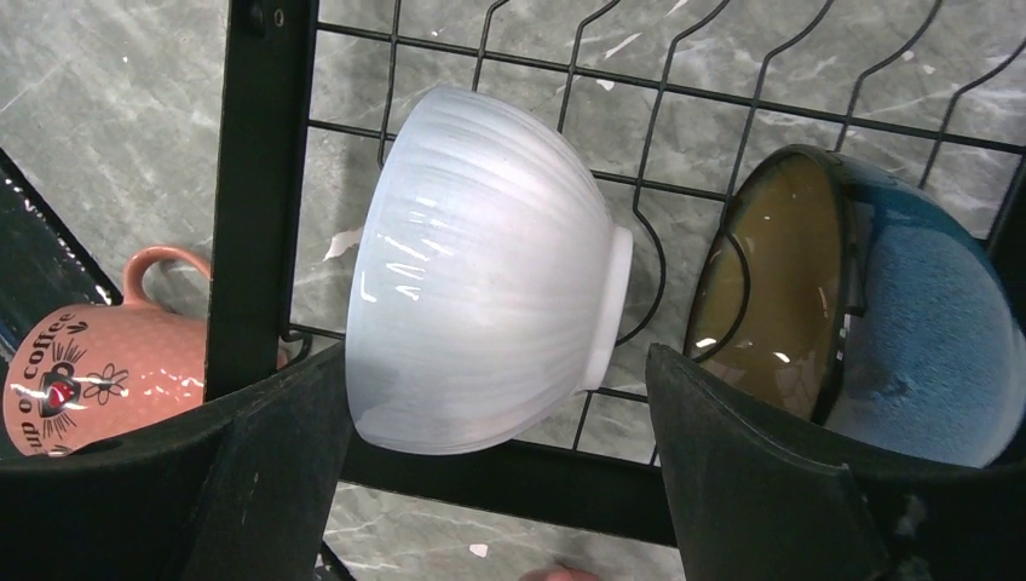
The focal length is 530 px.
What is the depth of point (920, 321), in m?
0.113
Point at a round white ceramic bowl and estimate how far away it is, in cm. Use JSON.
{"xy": [489, 277], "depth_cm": 12.7}
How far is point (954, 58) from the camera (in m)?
0.210
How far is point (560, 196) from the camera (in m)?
0.138
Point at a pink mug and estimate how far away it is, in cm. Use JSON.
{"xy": [104, 374], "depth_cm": 20.7}
